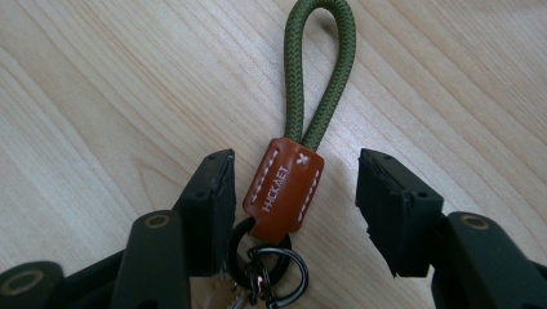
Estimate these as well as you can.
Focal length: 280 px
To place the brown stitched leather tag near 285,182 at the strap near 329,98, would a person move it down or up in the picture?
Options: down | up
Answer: up
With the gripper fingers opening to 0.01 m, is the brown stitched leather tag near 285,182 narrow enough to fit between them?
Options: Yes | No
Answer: No
